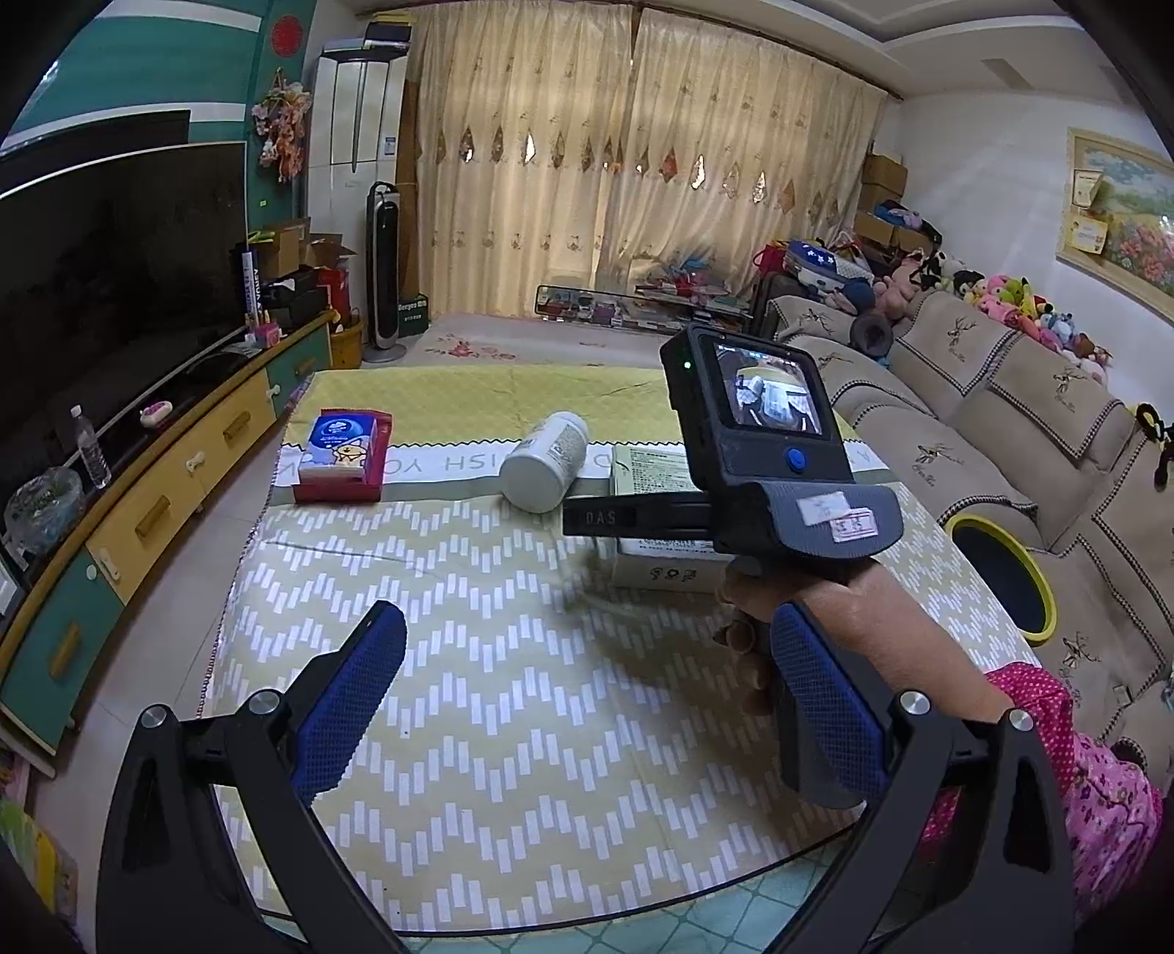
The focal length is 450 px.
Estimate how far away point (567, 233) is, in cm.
258.6
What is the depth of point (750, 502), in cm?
15.1
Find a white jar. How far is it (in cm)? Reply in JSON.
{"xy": [540, 468], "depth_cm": 29.6}
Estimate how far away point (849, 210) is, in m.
2.207
